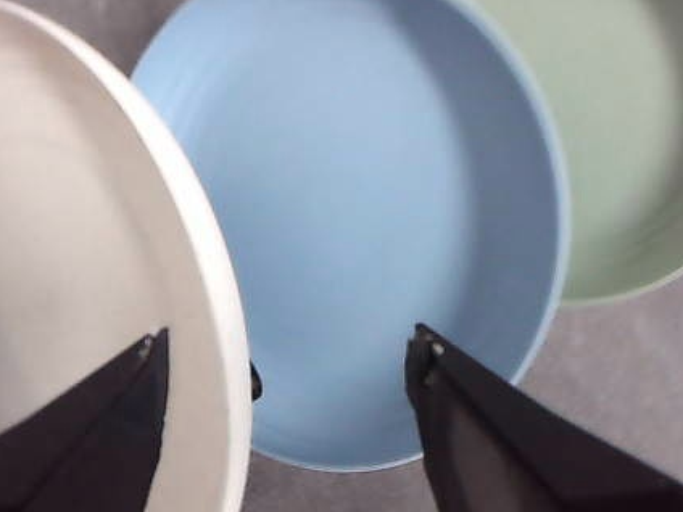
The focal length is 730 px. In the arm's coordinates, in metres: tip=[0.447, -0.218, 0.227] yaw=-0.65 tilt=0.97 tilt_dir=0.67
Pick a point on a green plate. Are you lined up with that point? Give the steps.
Green plate: at (645, 53)
Going straight down, the gripper lands at: (236, 407)
Error right in the image ≈ 0.204 m
Error up in the image ≈ 0.202 m
Image right, in the arm's axes = (cos(yaw), sin(yaw)) = (cos(-0.65), sin(-0.65)) = (0.796, -0.605)
Image up, in the arm's axes = (-sin(yaw), cos(yaw)) = (0.605, 0.796)
Move = error right × image right + error up × image up = 0.204 × (0.796, -0.605) + 0.202 × (0.605, 0.796) = (0.285, 0.037) m
Target = tip + move = (0.447, -0.218) + (0.285, 0.037) = (0.732, -0.181) m
Length of the move = √(0.285² + 0.037²) = 0.287 m
Lined up (within 0.02 m)? 0.287 ≥ 0.02, so no
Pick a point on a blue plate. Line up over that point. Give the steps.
Blue plate: at (366, 137)
Going straight down, the gripper lands at: (236, 407)
Error right in the image ≈ 0.062 m
Error up in the image ≈ 0.128 m
Image right, in the arm's axes = (cos(yaw), sin(yaw)) = (cos(-0.65), sin(-0.65)) = (0.796, -0.605)
Image up, in the arm's axes = (-sin(yaw), cos(yaw)) = (0.605, 0.796)
Move = error right × image right + error up × image up = 0.062 × (0.796, -0.605) + 0.128 × (0.605, 0.796) = (0.127, 0.064) m
Target = tip + move = (0.447, -0.218) + (0.127, 0.064) = (0.574, -0.154) m
Length of the move = √(0.127² + 0.064²) = 0.142 m
Lined up to begin with (within 0.02 m)? 0.142 ≥ 0.02, so no
